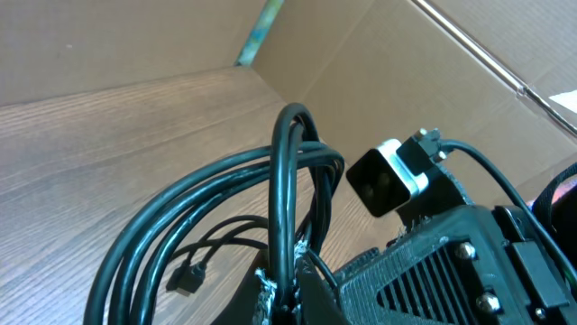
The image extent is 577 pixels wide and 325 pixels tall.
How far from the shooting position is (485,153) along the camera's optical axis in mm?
688

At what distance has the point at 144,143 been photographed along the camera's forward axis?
1.894 feet

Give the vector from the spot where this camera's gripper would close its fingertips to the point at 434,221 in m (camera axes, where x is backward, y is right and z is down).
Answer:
(-0.033, 0.065, -0.008)

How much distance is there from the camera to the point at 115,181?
500mm

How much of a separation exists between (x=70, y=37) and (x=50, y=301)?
402mm

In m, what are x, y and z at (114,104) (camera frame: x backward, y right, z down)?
(-0.596, -0.360, -0.120)

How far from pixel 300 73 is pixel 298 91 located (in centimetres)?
5.5

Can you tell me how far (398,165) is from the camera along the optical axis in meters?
0.19

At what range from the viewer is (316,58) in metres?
0.83

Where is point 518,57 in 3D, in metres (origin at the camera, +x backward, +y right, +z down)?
(-0.594, 0.471, -0.216)

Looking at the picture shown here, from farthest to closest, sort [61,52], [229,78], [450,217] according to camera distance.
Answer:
[229,78] → [61,52] → [450,217]

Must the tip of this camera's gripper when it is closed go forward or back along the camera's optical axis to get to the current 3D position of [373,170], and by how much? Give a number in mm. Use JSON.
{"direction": "forward", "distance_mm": 105}

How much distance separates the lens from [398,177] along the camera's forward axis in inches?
7.36

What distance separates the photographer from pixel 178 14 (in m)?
0.60

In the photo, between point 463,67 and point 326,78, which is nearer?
point 463,67

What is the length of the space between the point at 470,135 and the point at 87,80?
0.84 metres

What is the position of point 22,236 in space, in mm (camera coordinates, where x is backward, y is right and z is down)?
(-390, -360, 98)

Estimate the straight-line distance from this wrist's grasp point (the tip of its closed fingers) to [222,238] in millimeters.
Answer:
460

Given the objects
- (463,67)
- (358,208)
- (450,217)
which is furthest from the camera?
(358,208)

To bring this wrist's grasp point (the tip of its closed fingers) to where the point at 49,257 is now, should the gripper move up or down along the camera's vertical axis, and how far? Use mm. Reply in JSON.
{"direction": "down", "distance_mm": 94}

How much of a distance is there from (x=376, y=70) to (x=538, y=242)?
2.247 feet

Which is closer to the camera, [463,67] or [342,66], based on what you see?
[463,67]

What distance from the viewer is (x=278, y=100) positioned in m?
0.92

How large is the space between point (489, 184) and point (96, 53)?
2.936 feet

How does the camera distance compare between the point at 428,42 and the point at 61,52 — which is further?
the point at 428,42

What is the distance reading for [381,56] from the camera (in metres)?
0.73

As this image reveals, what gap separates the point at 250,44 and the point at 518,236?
0.89m
